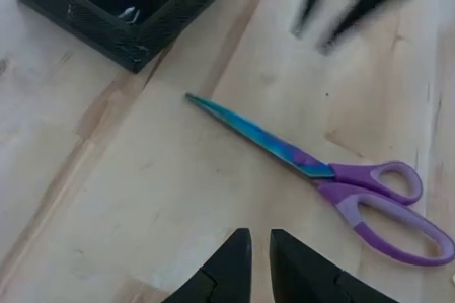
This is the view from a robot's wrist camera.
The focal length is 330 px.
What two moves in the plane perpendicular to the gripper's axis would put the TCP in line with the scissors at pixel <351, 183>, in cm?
right 7.2 centimeters / down 2.2 centimeters
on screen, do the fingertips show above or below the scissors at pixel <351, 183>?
below
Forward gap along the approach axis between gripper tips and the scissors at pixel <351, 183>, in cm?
~11.9 centimeters
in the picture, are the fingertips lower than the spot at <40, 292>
no
